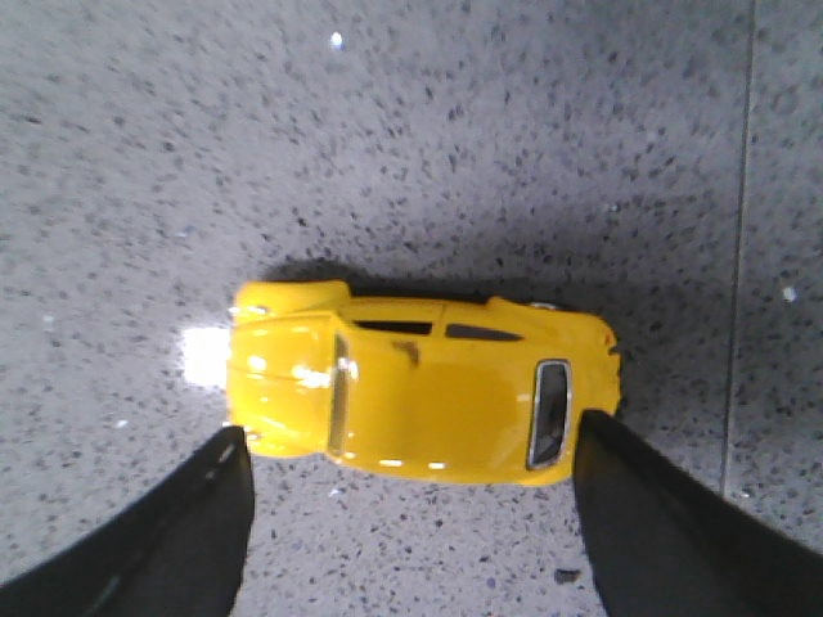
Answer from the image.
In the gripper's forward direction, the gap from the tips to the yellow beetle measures 1.2 inches.
